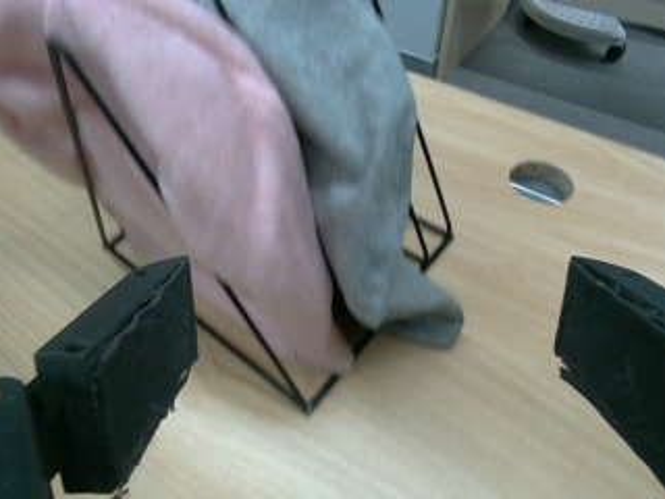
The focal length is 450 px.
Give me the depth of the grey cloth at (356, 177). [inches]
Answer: 7.1 inches
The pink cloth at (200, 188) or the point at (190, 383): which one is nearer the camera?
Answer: the pink cloth at (200, 188)
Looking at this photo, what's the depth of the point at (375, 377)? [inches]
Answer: 10.1 inches
